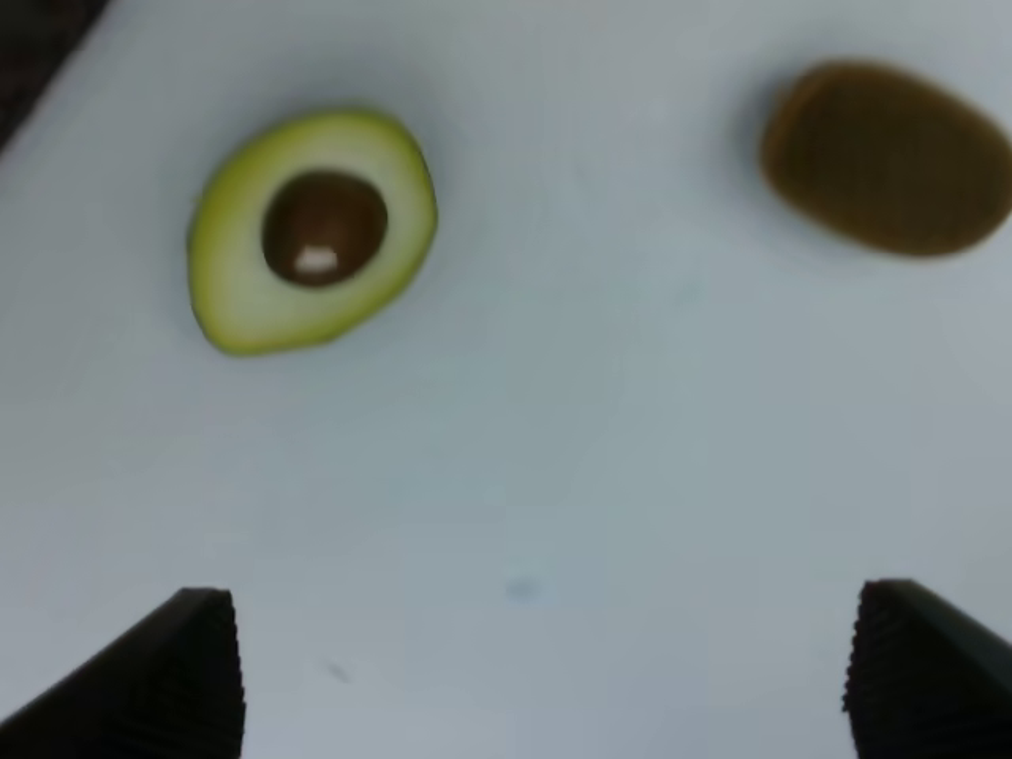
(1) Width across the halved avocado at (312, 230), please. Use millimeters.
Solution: 74 mm
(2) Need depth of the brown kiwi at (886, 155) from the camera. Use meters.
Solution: 0.298 m
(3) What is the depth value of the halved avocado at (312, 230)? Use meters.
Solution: 0.274 m
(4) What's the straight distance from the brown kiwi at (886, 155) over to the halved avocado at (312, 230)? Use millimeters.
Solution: 176 mm
